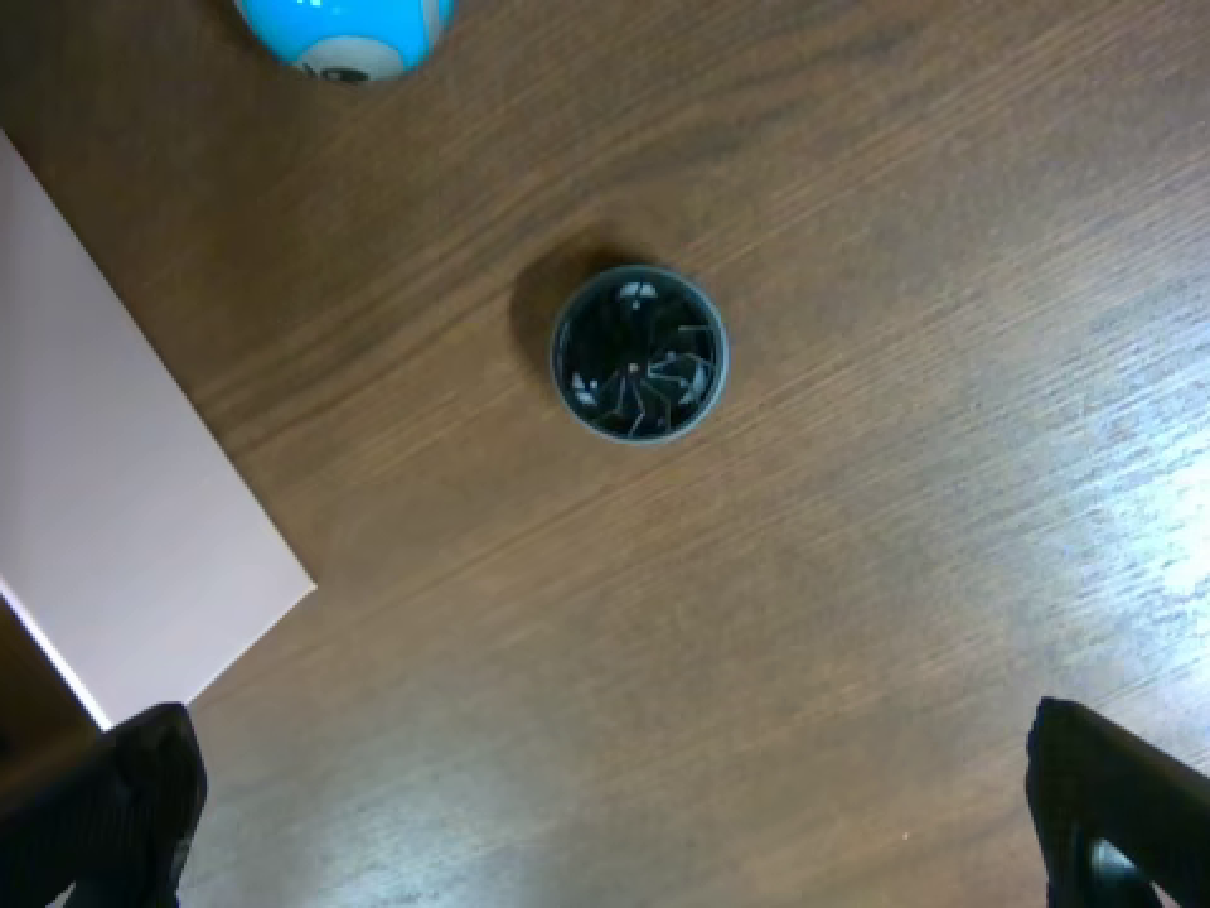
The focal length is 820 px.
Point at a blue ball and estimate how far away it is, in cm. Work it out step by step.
Location: (351, 39)
Edges: (263, 41), (437, 41)
Apparent size = 437 - 263 = 174 px
Actual size: about 4.4 cm
Distance = focal length * actual size / apparent size = 820 * 4.4 / 174 = 20.7 cm
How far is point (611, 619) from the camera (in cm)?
28.8
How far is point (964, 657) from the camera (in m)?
0.274
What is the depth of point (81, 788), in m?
0.075
